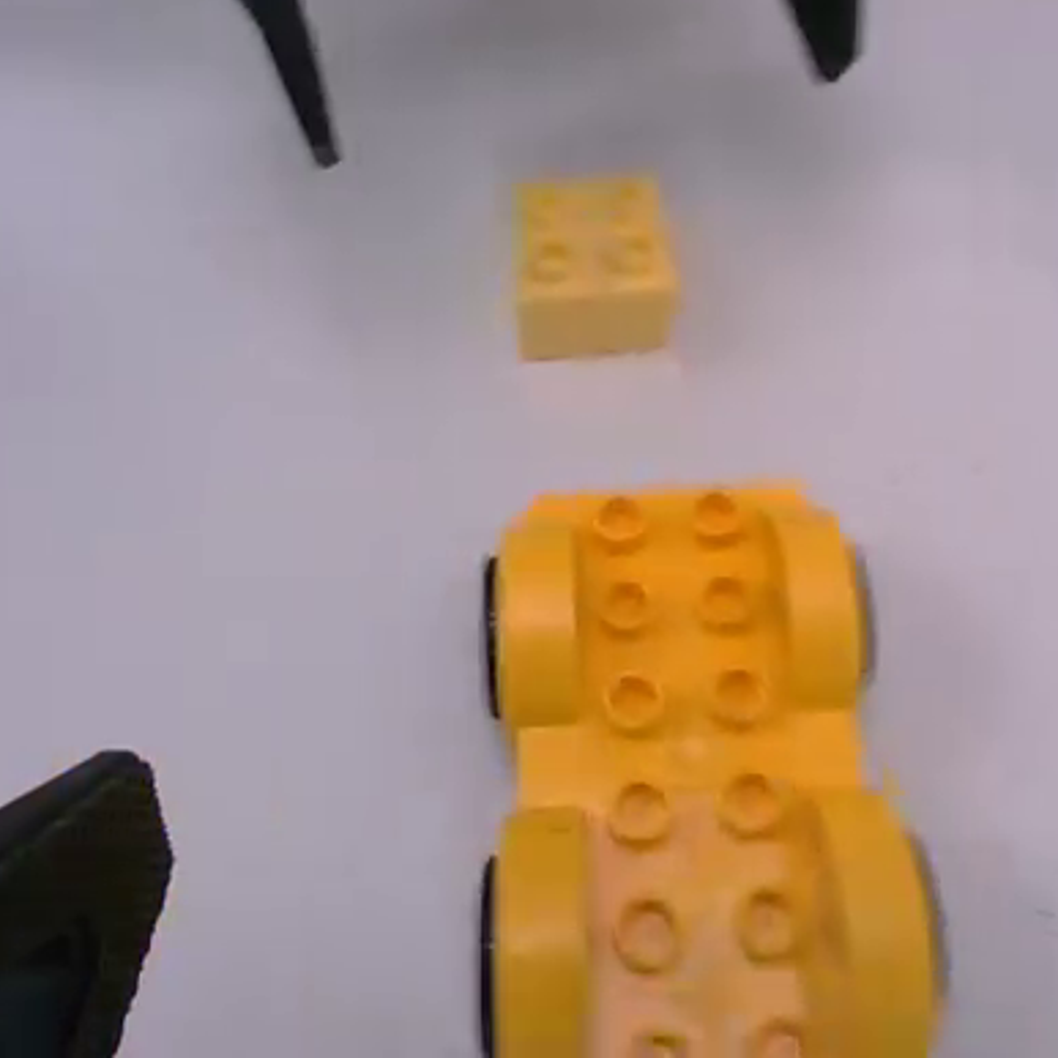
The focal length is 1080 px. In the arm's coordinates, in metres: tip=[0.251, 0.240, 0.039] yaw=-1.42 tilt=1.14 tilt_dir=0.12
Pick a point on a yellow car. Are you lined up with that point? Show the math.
Yellow car: at (703, 887)
Spot straight below the gripper: (653, 959)
Gap right in the image ≈ 0.007 m
Gap up in the image ≈ 0.009 m
Image right, in the arm's axes = (cos(yaw), sin(yaw)) = (cos(-1.42), sin(-1.42)) = (0.150, -0.989)
Image up, in the arm's axes = (-sin(yaw), cos(yaw)) = (0.989, 0.150)
Move = gap right × image right + gap up × image up = 0.007 × (0.150, -0.989) + 0.009 × (0.989, 0.150) = (0.010, -0.006) m
Target = tip + move = (0.251, 0.240) + (0.010, -0.006) = (0.261, 0.234) m
Distance to move = √(0.010² + (-0.006)²) = 0.012 m
Lined up (within 0.02 m)? 0.012 < 0.02, so yes
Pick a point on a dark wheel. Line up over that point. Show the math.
Dark wheel: at (490, 668)
Spot straight below the gripper: (653, 959)
Gap right in the image ≈ -0.026 m
Gap up in the image ≈ 0.044 m
Image right, in the arm's axes = (cos(yaw), sin(yaw)) = (cos(-1.42), sin(-1.42)) = (0.150, -0.989)
Image up, in the arm's axes = (-sin(yaw), cos(yaw)) = (0.989, 0.150)
Move = gap right × image right + gap up × image up = -0.026 × (0.150, -0.989) + 0.044 × (0.989, 0.150) = (0.040, 0.032) m
Target = tip + move = (0.251, 0.240) + (0.040, 0.032) = (0.291, 0.272) m
Distance to move = √(0.040² + 0.032²) = 0.051 m
Lined up already (within 0.02 m)? 0.051 ≥ 0.02, so no
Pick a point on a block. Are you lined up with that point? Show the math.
Block: at (594, 263)
Spot straight below the gripper: (653, 959)
Gap right in the image ≈ -0.012 m
Gap up in the image ≈ 0.131 m
Image right, in the arm's axes = (cos(yaw), sin(yaw)) = (cos(-1.42), sin(-1.42)) = (0.150, -0.989)
Image up, in the arm's axes = (-sin(yaw), cos(yaw)) = (0.989, 0.150)
Move = gap right × image right + gap up × image up = -0.012 × (0.150, -0.989) + 0.131 × (0.989, 0.150) = (0.128, 0.032) m
Target = tip + move = (0.251, 0.240) + (0.128, 0.032) = (0.379, 0.272) m
Distance to move = √(0.128² + 0.032²) = 0.132 m
Lined up (within 0.02 m)? 0.132 ≥ 0.02, so no
